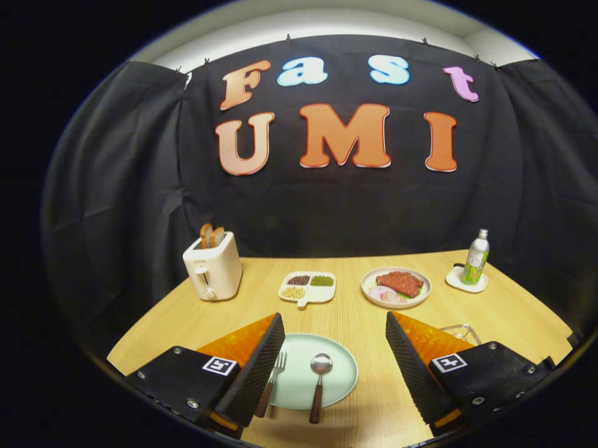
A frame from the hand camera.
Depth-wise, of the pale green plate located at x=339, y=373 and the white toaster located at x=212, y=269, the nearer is the pale green plate.
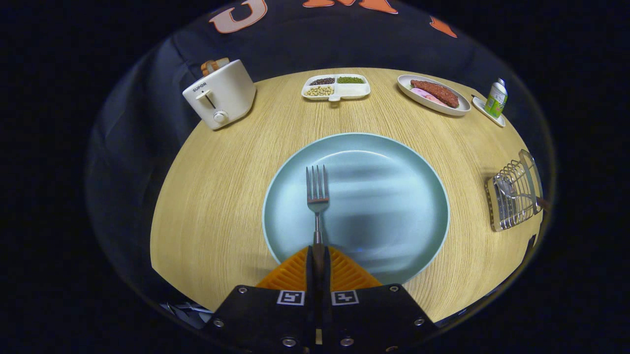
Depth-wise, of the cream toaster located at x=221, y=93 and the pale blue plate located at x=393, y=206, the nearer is the pale blue plate.
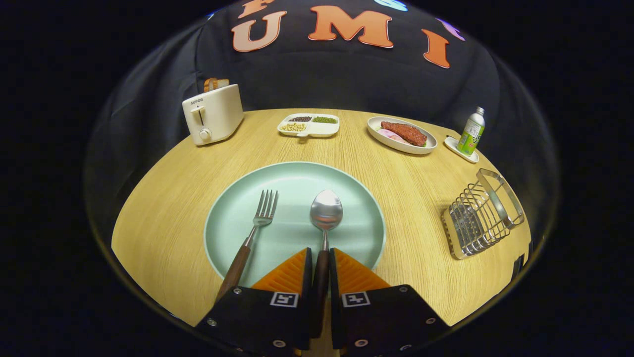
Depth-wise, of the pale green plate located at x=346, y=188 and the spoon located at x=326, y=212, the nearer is the spoon.
